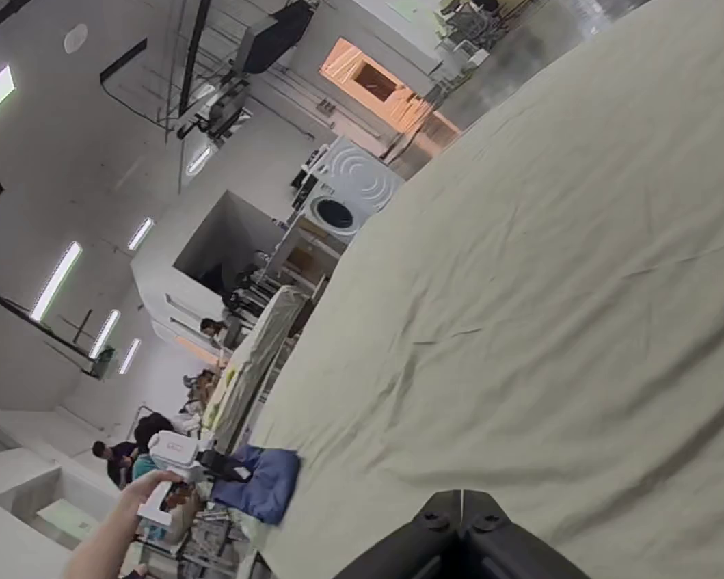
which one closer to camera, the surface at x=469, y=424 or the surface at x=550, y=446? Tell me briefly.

I'd say the surface at x=550, y=446.

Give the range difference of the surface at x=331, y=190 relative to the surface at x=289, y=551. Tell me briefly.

Roughly 2.62m.

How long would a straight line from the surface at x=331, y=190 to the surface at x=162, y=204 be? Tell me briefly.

Looks like 6.14m.

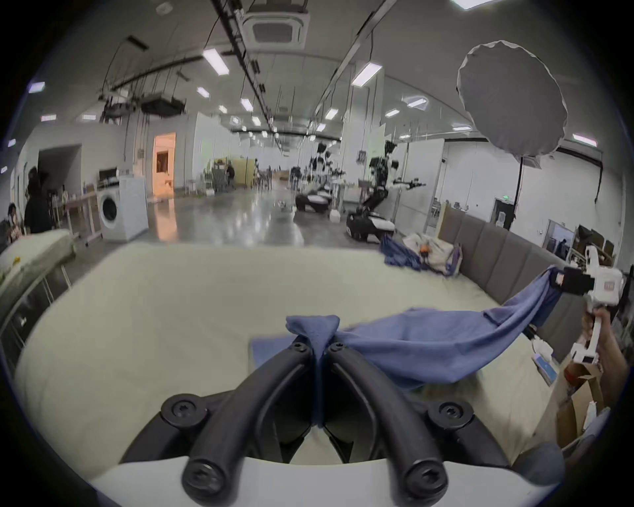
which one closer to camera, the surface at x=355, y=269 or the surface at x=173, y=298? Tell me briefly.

I'd say the surface at x=173, y=298.

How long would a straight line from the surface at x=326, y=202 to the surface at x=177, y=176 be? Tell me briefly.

Looks like 5.50m.

